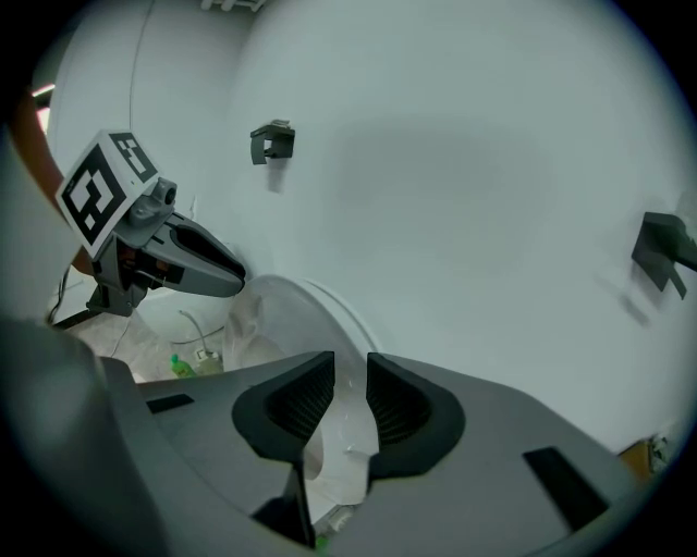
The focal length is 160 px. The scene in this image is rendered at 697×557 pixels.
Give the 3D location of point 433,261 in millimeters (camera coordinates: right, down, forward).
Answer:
(182, -28, 341)

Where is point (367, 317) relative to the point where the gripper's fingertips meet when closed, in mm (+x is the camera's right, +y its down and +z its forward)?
(59, 80, 399)

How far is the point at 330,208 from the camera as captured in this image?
47.3 cm

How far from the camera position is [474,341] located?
0.322 m

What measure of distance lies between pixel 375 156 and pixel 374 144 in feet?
0.103

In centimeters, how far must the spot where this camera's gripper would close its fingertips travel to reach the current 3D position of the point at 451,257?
31.4

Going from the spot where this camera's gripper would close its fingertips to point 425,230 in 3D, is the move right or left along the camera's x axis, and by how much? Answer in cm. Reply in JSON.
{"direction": "right", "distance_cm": 16.7}

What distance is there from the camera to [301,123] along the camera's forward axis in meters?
0.436

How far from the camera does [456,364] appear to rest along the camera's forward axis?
1.194 feet

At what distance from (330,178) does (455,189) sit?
33.3 centimetres

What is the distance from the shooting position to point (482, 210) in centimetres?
25.2

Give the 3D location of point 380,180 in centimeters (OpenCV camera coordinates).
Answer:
(7.0, -22.3, 35.6)

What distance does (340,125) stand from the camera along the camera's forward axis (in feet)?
1.195

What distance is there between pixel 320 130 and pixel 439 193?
401 millimetres

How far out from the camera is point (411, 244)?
1.187ft

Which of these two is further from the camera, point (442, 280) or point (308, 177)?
point (308, 177)

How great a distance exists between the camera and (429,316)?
0.382m

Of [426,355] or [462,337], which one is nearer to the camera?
[462,337]

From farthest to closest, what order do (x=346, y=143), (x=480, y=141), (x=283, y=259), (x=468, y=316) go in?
(x=283, y=259), (x=346, y=143), (x=468, y=316), (x=480, y=141)

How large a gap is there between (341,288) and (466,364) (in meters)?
0.427

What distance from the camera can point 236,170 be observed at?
812 mm

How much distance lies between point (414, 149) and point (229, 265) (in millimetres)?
395

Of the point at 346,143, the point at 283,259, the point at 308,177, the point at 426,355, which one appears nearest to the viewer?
the point at 346,143

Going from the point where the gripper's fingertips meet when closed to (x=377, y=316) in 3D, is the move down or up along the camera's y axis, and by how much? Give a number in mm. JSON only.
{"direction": "down", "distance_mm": 71}

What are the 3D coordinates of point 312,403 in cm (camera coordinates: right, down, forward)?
(-2.2, 7.2, 7.8)

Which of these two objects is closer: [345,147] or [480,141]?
[480,141]

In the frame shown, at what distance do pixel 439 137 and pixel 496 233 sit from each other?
0.219m
